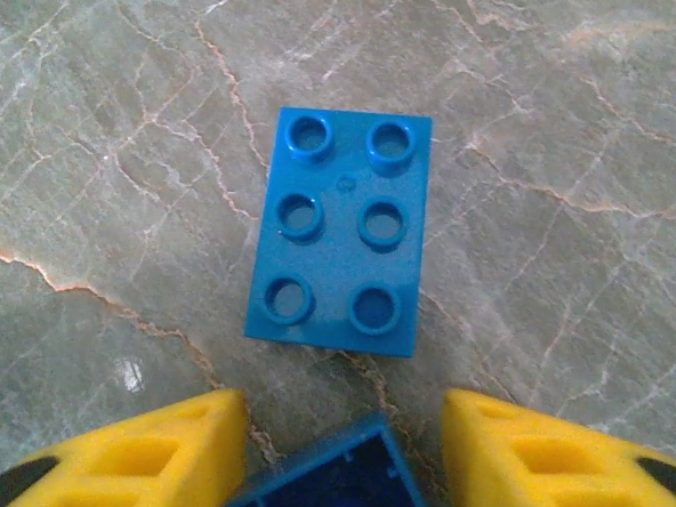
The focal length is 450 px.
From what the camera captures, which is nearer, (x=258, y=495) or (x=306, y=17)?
(x=258, y=495)

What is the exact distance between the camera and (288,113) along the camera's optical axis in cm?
9.1

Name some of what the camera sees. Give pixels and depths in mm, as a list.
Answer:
- blue brick (316, 481): 77 mm

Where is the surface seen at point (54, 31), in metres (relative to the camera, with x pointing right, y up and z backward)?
(-0.080, 0.063, -0.124)

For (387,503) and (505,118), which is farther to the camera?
(505,118)

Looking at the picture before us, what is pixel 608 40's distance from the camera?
110mm

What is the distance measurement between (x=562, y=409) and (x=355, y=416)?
44mm

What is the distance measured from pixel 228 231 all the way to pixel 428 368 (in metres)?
0.056

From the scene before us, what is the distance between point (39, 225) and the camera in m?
0.113

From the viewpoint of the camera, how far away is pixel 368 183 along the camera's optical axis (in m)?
0.087

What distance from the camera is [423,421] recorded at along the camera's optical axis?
0.096m

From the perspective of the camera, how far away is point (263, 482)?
7.7 cm

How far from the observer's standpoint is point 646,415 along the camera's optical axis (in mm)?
93

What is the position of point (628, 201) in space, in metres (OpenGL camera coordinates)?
(0.067, 0.012, -0.102)

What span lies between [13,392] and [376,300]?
0.291 ft

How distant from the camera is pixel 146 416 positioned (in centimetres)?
7.8

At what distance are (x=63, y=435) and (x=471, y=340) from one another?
94 millimetres
